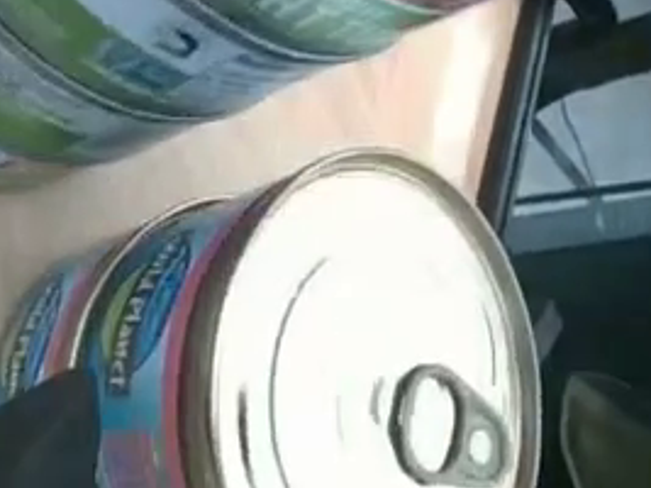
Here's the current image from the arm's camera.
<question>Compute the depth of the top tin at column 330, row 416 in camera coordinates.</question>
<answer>Somewhere near 4.8 in.</answer>
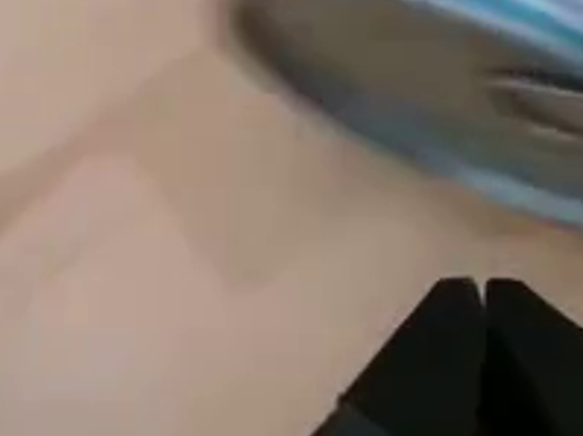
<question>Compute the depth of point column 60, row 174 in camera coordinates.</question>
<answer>Somewhere near 8.5 in.</answer>
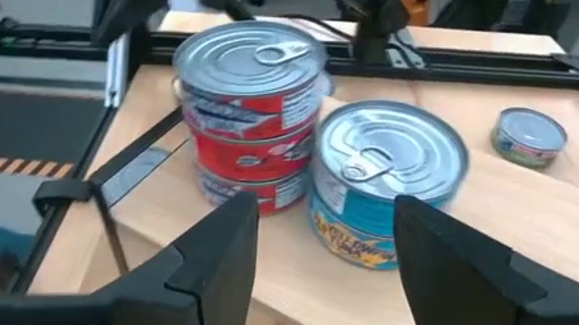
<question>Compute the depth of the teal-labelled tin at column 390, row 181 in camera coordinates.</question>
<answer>Somewhere near 8.8 in.</answer>
